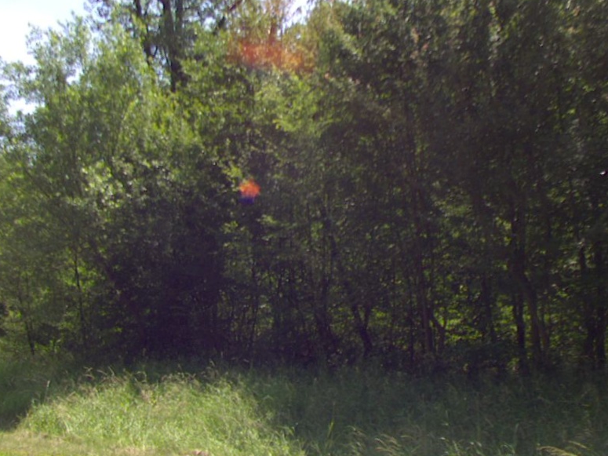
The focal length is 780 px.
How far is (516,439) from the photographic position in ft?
29.9

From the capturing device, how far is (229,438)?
406 inches

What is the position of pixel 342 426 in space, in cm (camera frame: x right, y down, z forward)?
(52, 262, 1055)

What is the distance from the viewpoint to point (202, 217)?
16126 millimetres

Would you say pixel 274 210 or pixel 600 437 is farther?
pixel 274 210

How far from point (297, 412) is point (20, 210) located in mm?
10544

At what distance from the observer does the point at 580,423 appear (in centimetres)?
942

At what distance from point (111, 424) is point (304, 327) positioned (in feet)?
18.8

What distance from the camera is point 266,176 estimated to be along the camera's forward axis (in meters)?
16.4

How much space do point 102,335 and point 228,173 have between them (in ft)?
19.6

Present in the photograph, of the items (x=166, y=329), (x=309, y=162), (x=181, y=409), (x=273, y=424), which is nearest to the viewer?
(x=273, y=424)

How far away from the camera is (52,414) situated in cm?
1145

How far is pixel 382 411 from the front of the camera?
1029cm

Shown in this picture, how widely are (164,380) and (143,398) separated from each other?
2666mm

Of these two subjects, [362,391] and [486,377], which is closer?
[486,377]

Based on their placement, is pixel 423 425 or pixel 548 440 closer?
pixel 548 440

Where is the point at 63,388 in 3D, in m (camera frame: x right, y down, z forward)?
(-4.64, 2.98, 14.54)

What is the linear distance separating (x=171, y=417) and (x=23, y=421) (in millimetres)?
3214

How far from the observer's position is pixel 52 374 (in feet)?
52.6

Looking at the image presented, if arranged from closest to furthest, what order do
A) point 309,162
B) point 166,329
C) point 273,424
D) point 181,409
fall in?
point 273,424
point 181,409
point 309,162
point 166,329

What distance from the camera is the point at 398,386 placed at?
11.4m

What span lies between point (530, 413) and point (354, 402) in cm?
225

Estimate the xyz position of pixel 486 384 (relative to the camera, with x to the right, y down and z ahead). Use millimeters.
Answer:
(2744, 2312, 12076)
